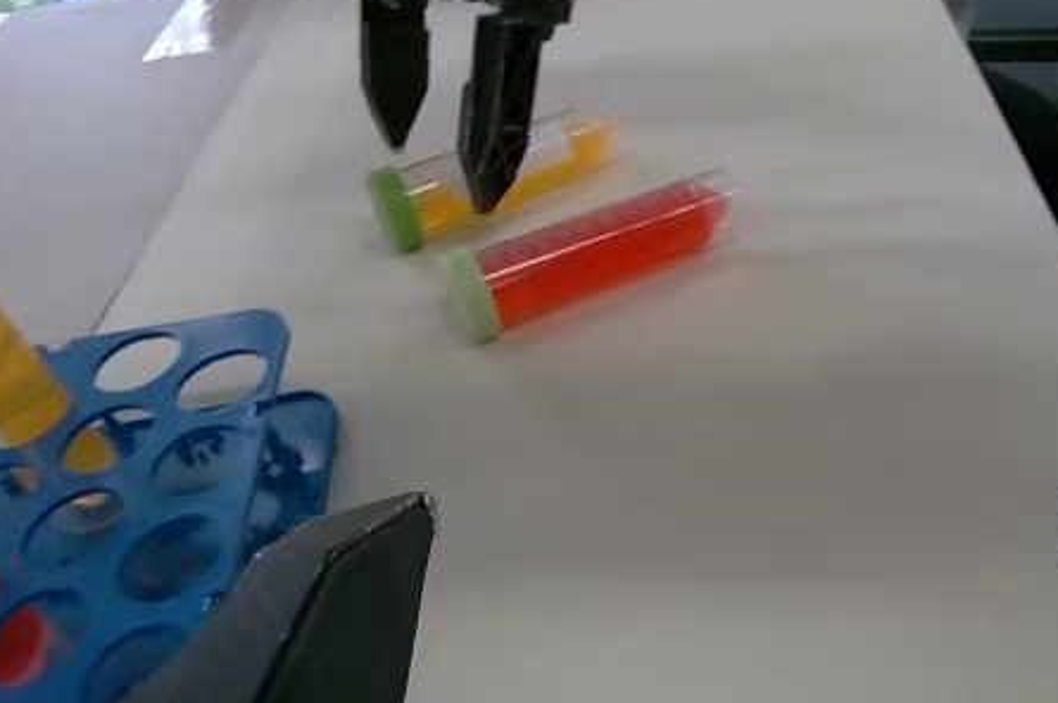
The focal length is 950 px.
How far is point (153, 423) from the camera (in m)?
0.293
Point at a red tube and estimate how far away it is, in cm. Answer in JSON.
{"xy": [509, 286], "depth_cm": 33.8}
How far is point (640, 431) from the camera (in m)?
0.310
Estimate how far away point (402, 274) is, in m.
0.390
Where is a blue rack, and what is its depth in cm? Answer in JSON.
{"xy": [122, 554], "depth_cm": 24.7}
